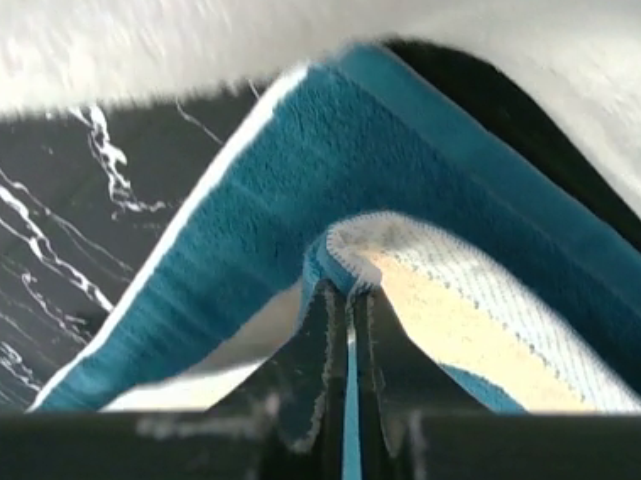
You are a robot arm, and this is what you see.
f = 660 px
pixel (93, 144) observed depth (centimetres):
26.3
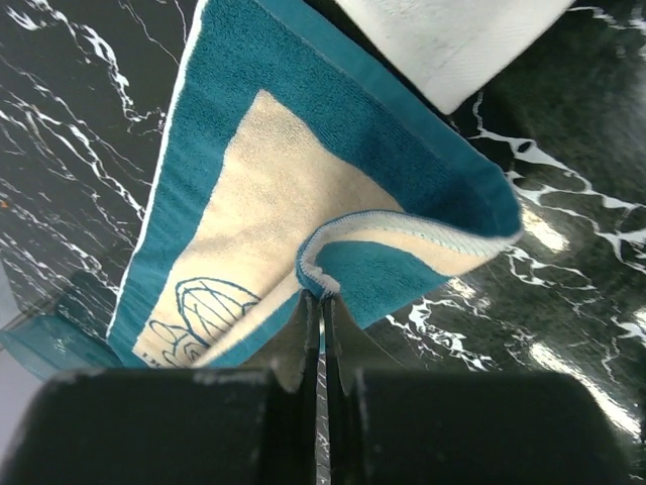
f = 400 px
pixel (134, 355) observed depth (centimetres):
67.4
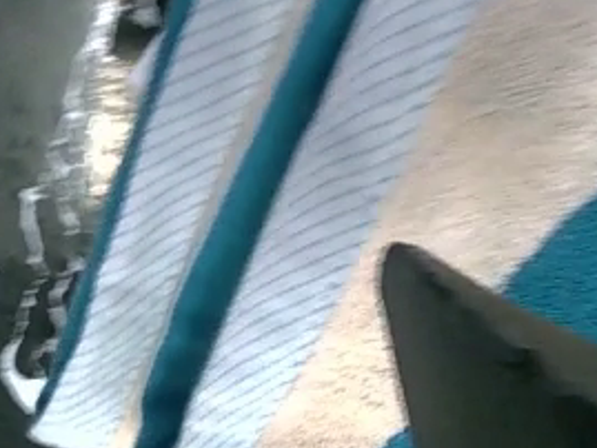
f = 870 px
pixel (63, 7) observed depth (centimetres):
18.1
